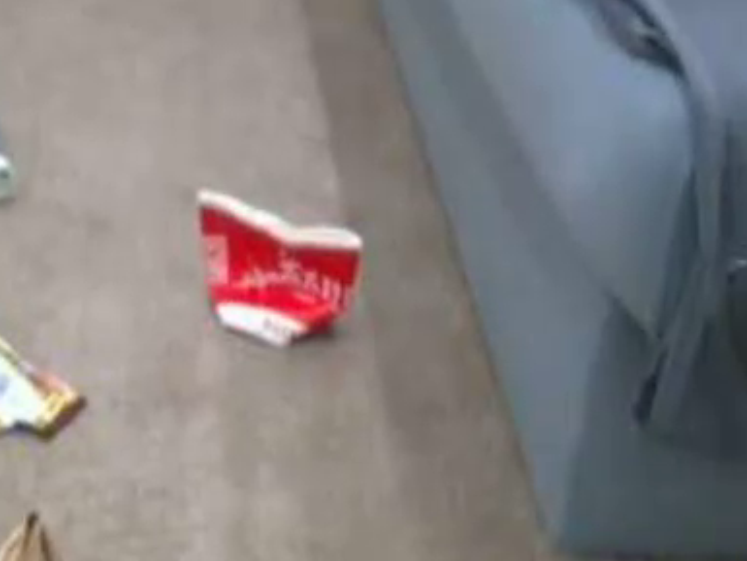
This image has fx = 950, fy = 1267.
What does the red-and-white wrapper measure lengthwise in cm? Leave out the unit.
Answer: 14.6
